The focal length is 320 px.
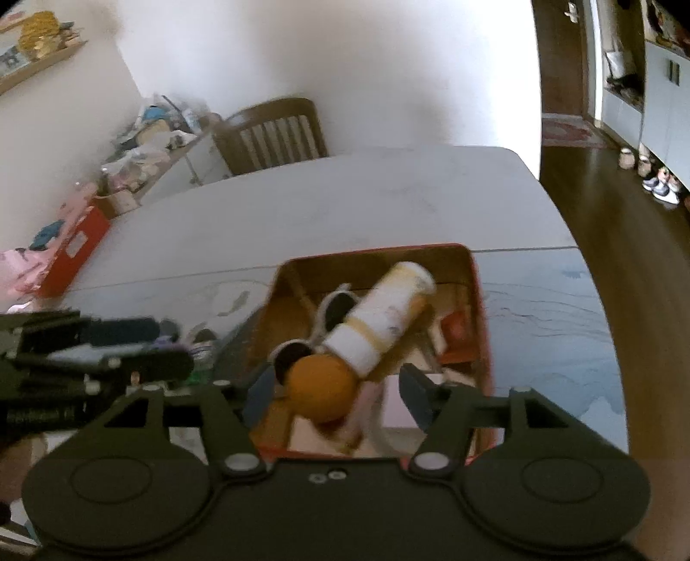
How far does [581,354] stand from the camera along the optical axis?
22.2 cm

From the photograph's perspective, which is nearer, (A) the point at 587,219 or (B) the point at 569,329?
(B) the point at 569,329

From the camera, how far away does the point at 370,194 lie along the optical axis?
1.523 feet

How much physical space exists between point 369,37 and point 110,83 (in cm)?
106.3

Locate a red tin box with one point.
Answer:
(483, 302)

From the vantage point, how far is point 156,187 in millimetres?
859

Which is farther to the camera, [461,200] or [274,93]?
[274,93]

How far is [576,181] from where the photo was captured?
4.733 feet

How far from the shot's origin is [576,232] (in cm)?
121.4

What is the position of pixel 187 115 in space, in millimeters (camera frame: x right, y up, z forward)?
(-591, 703, 1014)

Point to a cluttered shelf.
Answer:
(142,143)

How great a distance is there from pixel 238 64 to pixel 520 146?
1.155m

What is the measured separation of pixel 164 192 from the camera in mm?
894

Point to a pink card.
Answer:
(399, 406)

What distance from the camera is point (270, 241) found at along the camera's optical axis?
45.3 cm

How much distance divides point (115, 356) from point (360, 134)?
1.230 metres

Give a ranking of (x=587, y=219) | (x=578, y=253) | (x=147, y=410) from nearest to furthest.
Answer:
(x=147, y=410), (x=578, y=253), (x=587, y=219)

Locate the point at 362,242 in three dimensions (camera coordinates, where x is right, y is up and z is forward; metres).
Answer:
(0.030, 0.065, 0.397)

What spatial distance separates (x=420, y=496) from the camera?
47 mm

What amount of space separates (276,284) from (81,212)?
0.742 meters
